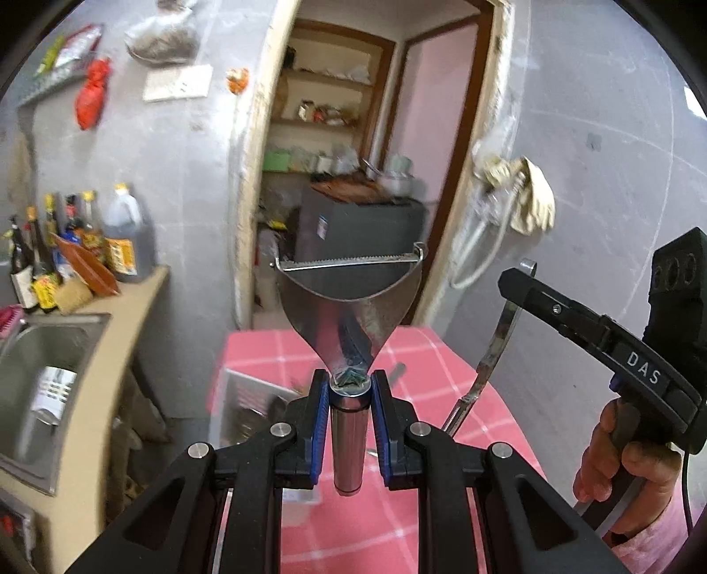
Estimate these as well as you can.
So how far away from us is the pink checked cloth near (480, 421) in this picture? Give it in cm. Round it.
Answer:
About 41 cm.
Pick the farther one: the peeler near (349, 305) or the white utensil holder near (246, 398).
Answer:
The white utensil holder.
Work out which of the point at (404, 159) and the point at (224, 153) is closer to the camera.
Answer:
The point at (224, 153).
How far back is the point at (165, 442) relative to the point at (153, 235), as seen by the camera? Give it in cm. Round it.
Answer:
About 29 cm.
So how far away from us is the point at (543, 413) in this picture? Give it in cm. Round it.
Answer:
About 67 cm.
